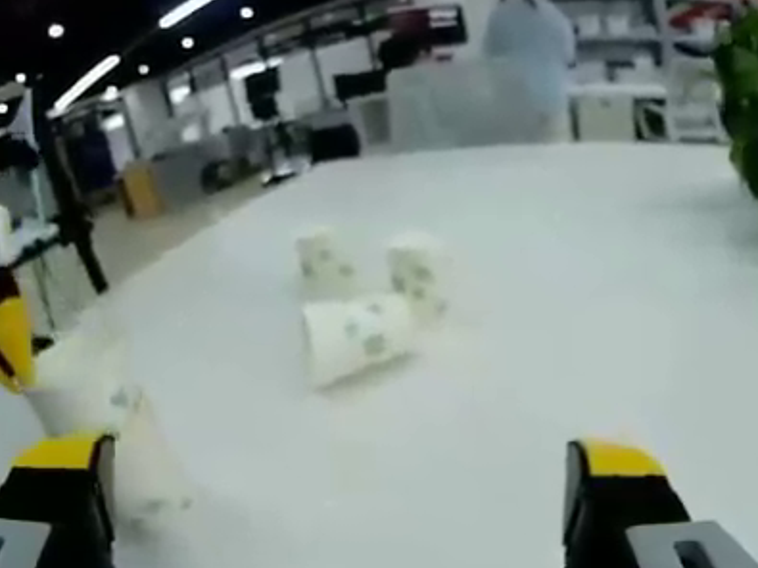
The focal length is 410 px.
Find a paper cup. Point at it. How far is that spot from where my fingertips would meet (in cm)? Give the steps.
Where the fingertips would meet: at (369, 429), depth ~ 12.8 cm
Paper cup: at (355, 334), depth ~ 29.7 cm
Forward = object depth - fingertip depth = 29.7 - 12.8 = 16.9 cm
Right of the fingertips ~ 0.4 cm
Down from the fingertips ~ -0.3 cm
Distance = sqrt(forward**2 + right**2 + down**2) = sqrt(16.9**2 + 0.4**2 + (-0.3)**2) = 16.9 cm
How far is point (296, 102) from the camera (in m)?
5.333
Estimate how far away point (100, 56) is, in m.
4.387
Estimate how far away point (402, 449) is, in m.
0.244
